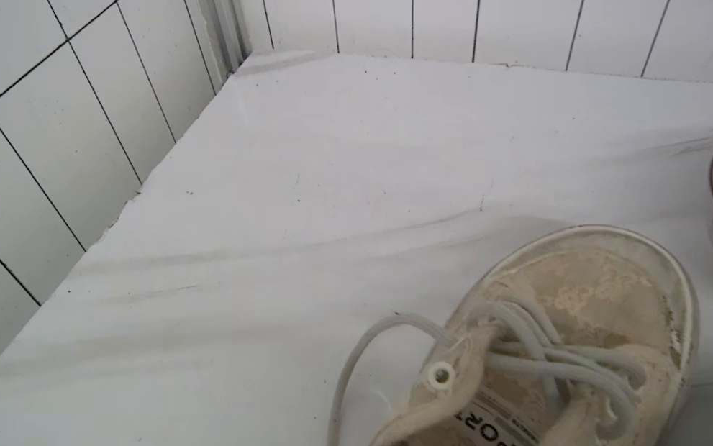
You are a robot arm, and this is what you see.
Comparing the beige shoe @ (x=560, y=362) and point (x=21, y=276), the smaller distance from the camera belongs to the beige shoe @ (x=560, y=362).
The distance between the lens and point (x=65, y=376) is 261 mm.
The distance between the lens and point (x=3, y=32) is 302 mm.
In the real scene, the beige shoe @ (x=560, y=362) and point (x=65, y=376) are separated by 255 mm, point to point.
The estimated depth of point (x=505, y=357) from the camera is 167 mm.
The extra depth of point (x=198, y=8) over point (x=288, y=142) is 102 mm.
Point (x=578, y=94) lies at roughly 396 mm from the camera.
